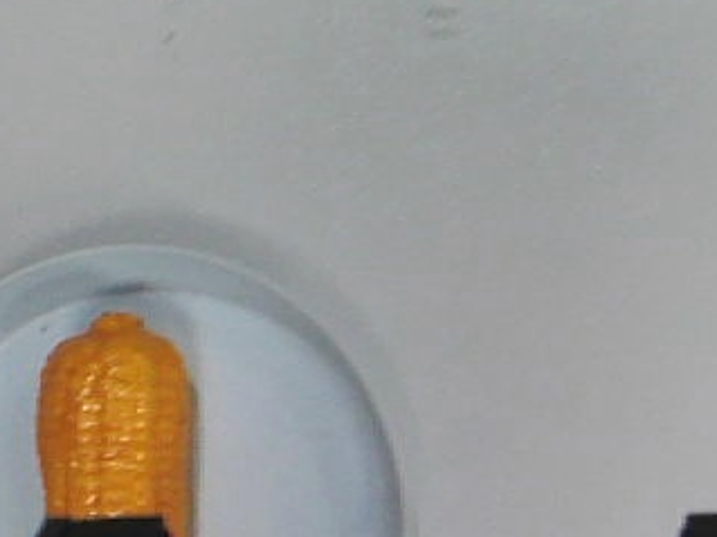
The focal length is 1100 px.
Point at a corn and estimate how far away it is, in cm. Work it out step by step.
Location: (115, 405)
Endpoints: (39, 452), (192, 452)
Size in pixels = 192 - 39 = 153 px
Physical size ≈ 4.4 cm
Depth = focal length · physical size / size in pixels = 1100 · 4.4 / 153 = 31.6 cm
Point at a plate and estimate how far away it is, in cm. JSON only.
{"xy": [300, 506], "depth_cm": 35.5}
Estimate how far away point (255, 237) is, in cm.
36.2
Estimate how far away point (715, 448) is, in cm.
34.4
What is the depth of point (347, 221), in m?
0.360
